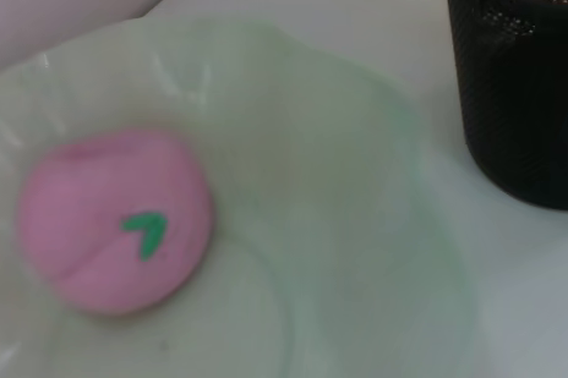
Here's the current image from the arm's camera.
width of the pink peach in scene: 64 mm
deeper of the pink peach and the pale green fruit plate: the pale green fruit plate
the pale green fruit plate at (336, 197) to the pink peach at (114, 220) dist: 81 mm
